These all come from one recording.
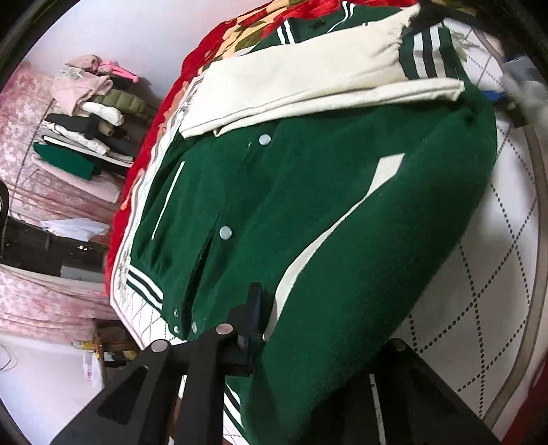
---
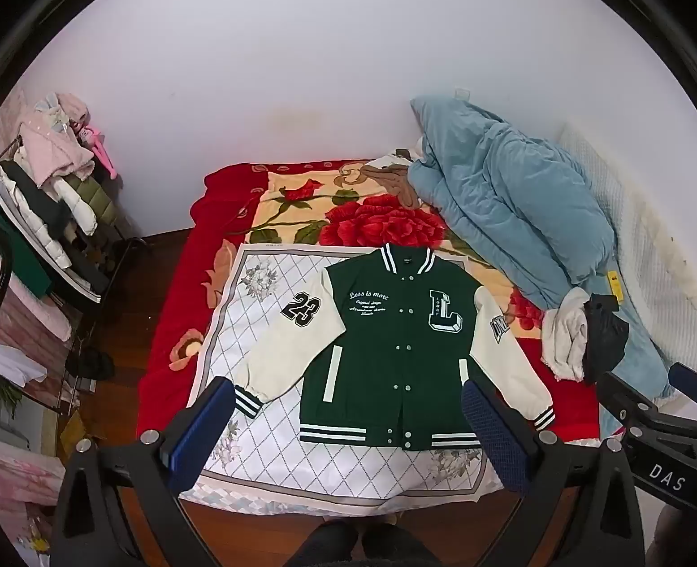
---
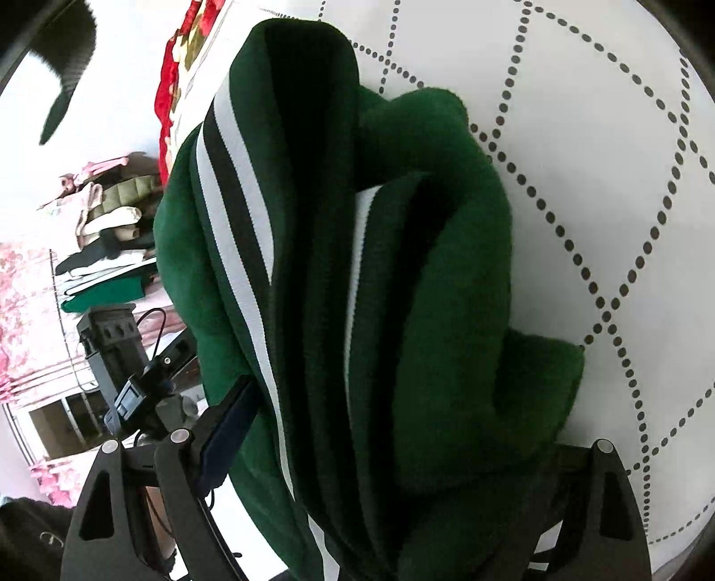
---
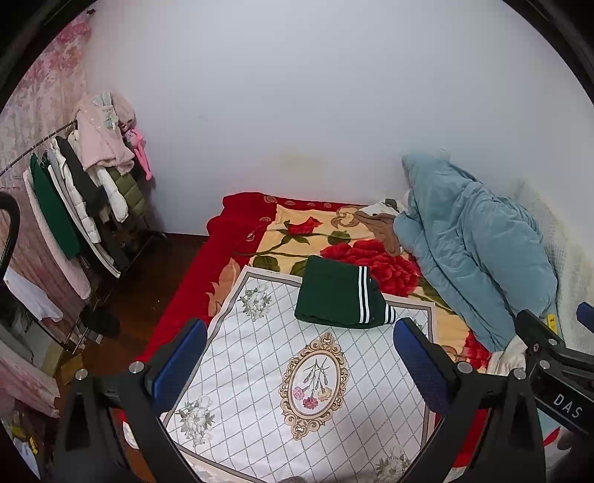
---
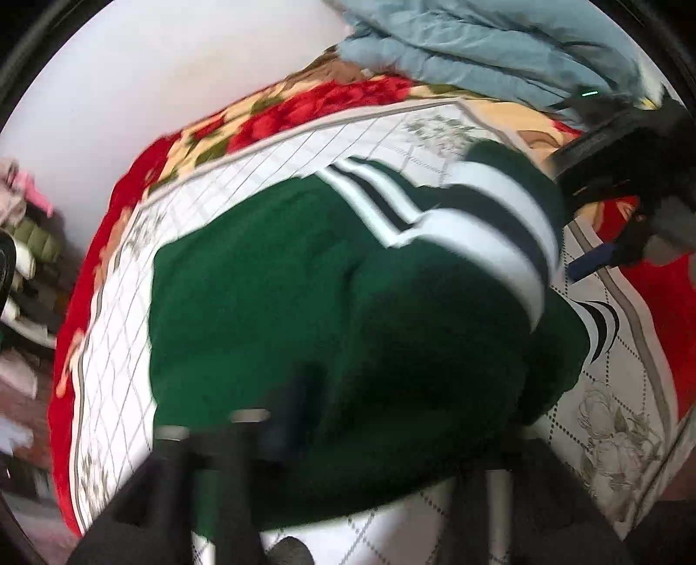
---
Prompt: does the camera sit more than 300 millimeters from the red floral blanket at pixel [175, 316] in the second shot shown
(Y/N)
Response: Y

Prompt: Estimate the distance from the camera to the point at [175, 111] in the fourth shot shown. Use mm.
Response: The point at [175, 111] in the fourth shot shown lies at roughly 991 millimeters from the camera.

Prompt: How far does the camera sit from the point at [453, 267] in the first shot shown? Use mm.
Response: The point at [453, 267] in the first shot shown sits 105 millimeters from the camera.

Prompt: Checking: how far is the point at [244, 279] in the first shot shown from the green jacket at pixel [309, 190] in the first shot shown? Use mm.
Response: distance from the point at [244, 279] in the first shot shown to the green jacket at pixel [309, 190] in the first shot shown is roughly 100 millimeters

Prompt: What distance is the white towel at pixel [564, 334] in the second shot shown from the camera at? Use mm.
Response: By my estimate, the white towel at pixel [564, 334] in the second shot shown is 457 millimeters from the camera.

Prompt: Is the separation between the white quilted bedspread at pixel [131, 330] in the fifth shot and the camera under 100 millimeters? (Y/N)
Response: N

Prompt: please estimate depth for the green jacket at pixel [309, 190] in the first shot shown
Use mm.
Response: From the lens, the green jacket at pixel [309, 190] in the first shot shown is about 184 millimeters away.

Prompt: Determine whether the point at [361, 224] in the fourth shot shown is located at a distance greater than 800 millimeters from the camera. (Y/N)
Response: Y

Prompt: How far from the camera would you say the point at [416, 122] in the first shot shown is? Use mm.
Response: The camera depth at the point at [416, 122] in the first shot shown is 141 millimeters.

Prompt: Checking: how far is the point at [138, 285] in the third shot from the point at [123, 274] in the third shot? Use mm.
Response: In the real scene, the point at [138, 285] in the third shot and the point at [123, 274] in the third shot are separated by 120 millimeters, point to point.

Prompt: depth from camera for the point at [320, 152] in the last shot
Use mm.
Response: The range from the camera to the point at [320, 152] in the last shot is 373 millimeters.

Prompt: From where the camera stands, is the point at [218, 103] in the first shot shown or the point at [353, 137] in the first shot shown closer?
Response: Between the point at [353, 137] in the first shot shown and the point at [218, 103] in the first shot shown, the nearer to the camera turns out to be the point at [353, 137] in the first shot shown.

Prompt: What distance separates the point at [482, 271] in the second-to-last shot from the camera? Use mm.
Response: The point at [482, 271] in the second-to-last shot is at a depth of 639 millimeters.

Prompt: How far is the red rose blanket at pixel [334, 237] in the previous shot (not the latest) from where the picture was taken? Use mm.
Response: The z-distance from the camera to the red rose blanket at pixel [334, 237] in the previous shot (not the latest) is 1047 millimeters.

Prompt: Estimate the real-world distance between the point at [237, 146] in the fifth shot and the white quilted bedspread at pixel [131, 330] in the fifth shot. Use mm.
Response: The distance from the point at [237, 146] in the fifth shot to the white quilted bedspread at pixel [131, 330] in the fifth shot is 440 millimeters.

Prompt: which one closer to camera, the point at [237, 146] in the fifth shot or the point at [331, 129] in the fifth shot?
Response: Weighing the point at [237, 146] in the fifth shot against the point at [331, 129] in the fifth shot for camera distance, the nearer is the point at [331, 129] in the fifth shot.

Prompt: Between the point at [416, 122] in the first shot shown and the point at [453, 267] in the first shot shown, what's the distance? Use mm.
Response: Between the point at [416, 122] in the first shot shown and the point at [453, 267] in the first shot shown, the distance is 124 millimeters.

